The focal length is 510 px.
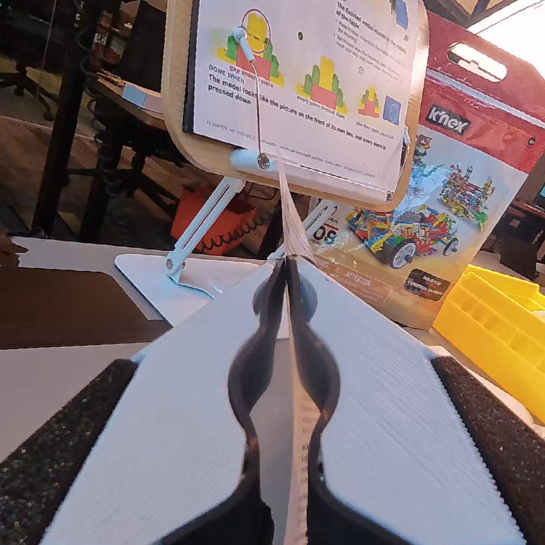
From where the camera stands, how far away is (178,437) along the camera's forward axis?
0.079m

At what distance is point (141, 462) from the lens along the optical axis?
0.075 meters

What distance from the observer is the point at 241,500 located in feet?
0.223

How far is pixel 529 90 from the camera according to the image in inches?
23.83

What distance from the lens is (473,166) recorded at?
64.7 centimetres

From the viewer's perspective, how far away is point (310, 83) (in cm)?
45.7

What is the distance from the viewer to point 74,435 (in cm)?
8.0

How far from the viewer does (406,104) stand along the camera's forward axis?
22.31 inches
